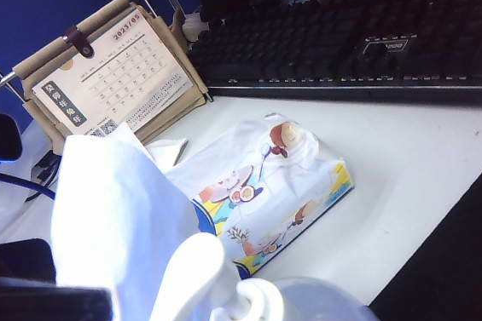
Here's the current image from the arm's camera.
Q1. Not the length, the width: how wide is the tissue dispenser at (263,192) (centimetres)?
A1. 10.4cm

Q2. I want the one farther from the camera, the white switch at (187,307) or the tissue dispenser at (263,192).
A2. the tissue dispenser

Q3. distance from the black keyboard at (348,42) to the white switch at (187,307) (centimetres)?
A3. 36.5cm

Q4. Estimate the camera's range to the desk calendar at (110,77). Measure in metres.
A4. 0.487m

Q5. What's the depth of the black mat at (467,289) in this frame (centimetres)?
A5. 23.3cm

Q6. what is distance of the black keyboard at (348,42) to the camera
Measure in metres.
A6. 0.398m

